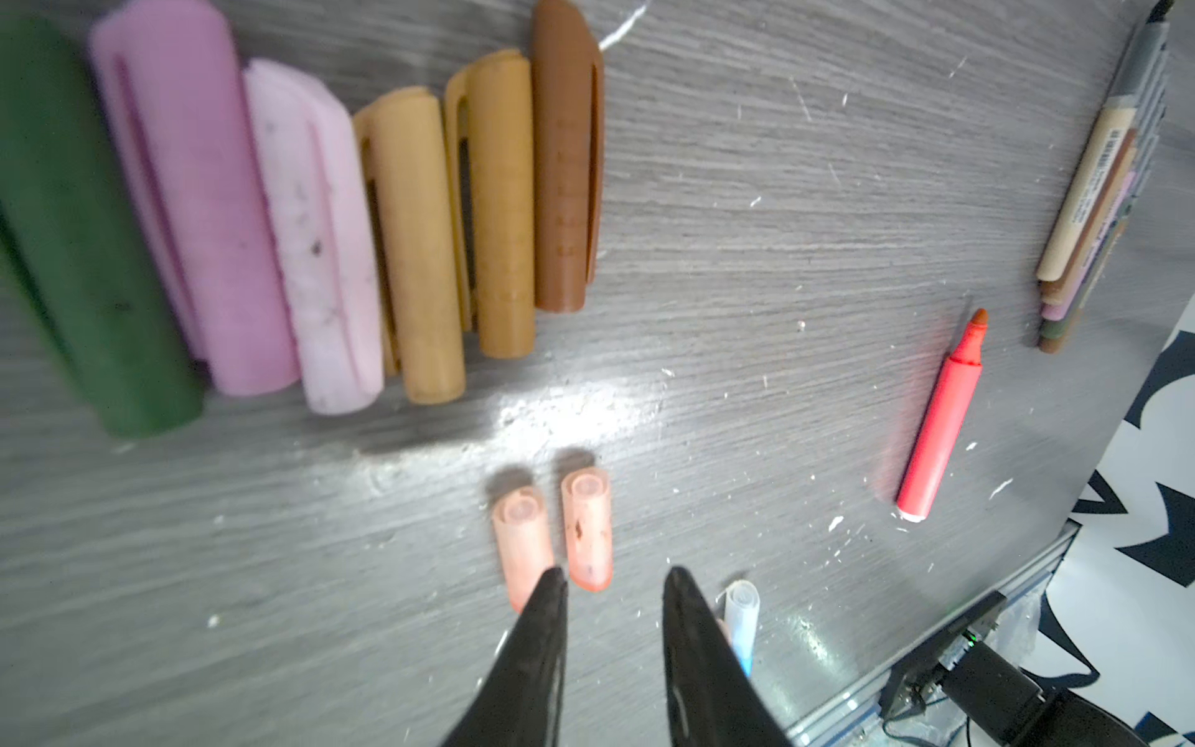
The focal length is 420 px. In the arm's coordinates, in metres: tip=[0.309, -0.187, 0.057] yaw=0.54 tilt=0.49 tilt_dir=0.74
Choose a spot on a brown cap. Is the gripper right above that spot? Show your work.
Brown cap: pixel (566, 187)
Going straight down, the gripper lands at: (547, 491)
Error right in the image ~ 0.004 m
Error up in the image ~ 0.081 m
Image right, in the arm's axes = (cos(yaw), sin(yaw)) = (cos(0.54), sin(0.54)) = (0.858, 0.514)
Image up, in the arm's axes = (-sin(yaw), cos(yaw)) = (-0.514, 0.858)
Move = error right * image right + error up * image up = 0.004 * (0.858, 0.514) + 0.081 * (-0.514, 0.858) = (-0.038, 0.072) m
New position = tip + move = (0.309, -0.187) + (-0.038, 0.072) = (0.271, -0.115) m
Distance to move = sqrt((-0.038)**2 + 0.072**2) = 0.081 m
Lined up (within 0.02 m)? 0.081 >= 0.02, so no
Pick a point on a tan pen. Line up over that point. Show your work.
Tan pen: pixel (1094, 187)
Going straight down, the gripper lands at: (547, 491)
Error right in the image ~ 0.293 m
Error up in the image ~ 0.081 m
Image right, in the arm's axes = (cos(yaw), sin(yaw)) = (cos(0.54), sin(0.54)) = (0.858, 0.514)
Image up, in the arm's axes = (-sin(yaw), cos(yaw)) = (-0.514, 0.858)
Move = error right * image right + error up * image up = 0.293 * (0.858, 0.514) + 0.081 * (-0.514, 0.858) = (0.210, 0.220) m
New position = tip + move = (0.309, -0.187) + (0.210, 0.220) = (0.519, 0.033) m
Distance to move = sqrt(0.210**2 + 0.220**2) = 0.304 m
Lined up to begin with (within 0.02 m)? 0.304 >= 0.02, so no
